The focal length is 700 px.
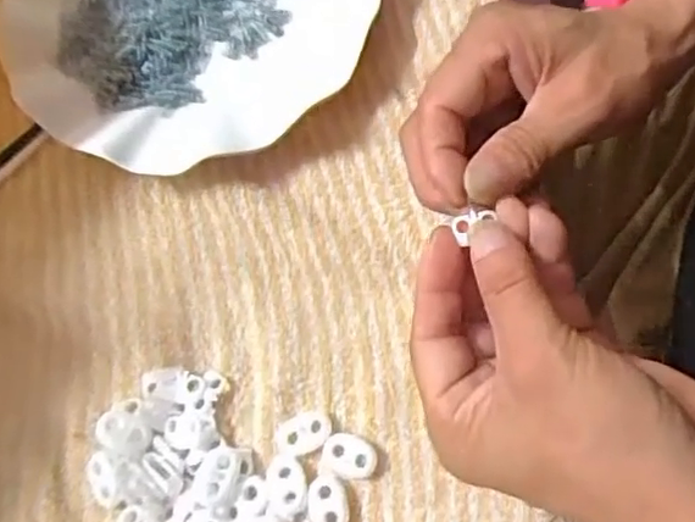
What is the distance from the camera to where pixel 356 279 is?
31.9cm

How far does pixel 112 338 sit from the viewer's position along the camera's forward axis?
0.329 m

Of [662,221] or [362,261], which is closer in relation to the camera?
[362,261]

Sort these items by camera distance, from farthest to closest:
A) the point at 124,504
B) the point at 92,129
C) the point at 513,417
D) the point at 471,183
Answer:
the point at 92,129, the point at 124,504, the point at 471,183, the point at 513,417

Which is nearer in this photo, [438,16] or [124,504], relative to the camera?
[124,504]

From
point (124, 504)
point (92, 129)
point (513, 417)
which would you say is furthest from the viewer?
point (92, 129)

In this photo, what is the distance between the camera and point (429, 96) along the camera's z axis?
10.58 inches

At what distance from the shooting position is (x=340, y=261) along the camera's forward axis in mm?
319

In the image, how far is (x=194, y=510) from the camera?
29.8 cm

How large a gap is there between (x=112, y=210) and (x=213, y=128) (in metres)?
0.061

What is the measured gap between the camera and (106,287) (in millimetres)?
336

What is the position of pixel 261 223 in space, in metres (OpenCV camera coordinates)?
(-0.039, -0.018, 0.330)

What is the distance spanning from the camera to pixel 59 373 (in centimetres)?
32.8

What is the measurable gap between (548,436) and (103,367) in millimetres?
199

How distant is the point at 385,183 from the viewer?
0.327m

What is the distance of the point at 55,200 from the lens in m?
0.348

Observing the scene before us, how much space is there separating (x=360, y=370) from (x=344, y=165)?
0.096 meters

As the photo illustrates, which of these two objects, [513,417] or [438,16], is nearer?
[513,417]

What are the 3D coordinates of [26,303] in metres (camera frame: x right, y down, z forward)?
(-0.141, 0.017, 0.336)

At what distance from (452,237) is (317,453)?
108 millimetres

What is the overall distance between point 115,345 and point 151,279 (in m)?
0.032

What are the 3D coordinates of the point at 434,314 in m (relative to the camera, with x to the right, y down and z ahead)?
(0.033, 0.020, 0.262)

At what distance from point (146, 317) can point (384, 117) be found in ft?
0.470
